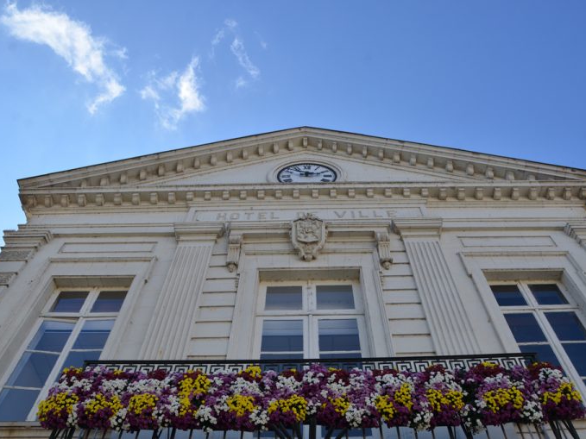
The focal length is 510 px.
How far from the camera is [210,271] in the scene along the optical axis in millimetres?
9061

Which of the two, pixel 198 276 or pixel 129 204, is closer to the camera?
pixel 198 276

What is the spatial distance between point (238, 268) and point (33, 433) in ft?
12.7

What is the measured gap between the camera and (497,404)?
5440mm

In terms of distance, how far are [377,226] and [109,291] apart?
5085 mm

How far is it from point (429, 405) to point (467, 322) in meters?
2.61

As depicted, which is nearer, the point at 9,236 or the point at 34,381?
the point at 34,381

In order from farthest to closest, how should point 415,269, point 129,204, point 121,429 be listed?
point 129,204 → point 415,269 → point 121,429

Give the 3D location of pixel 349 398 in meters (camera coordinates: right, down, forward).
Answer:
(0.63, 1.97, 5.55)

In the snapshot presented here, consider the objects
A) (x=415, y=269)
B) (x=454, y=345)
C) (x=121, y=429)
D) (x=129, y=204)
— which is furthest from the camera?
(x=129, y=204)

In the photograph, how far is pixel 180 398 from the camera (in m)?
5.67

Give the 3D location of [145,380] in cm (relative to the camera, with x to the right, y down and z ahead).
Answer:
(-172, 188, 595)

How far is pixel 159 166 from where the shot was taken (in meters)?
11.7

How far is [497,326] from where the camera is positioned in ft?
25.3

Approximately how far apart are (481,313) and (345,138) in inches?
235

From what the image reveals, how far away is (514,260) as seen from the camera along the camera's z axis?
30.0ft

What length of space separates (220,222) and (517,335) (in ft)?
18.5

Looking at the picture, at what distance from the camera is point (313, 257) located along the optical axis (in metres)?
9.14

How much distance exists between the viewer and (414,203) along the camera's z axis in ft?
34.8

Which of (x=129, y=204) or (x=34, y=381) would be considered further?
(x=129, y=204)

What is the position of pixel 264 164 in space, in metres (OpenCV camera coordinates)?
(-0.69, -1.35, 12.42)

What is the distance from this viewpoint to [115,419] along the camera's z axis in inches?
220

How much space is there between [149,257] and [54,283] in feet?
5.63
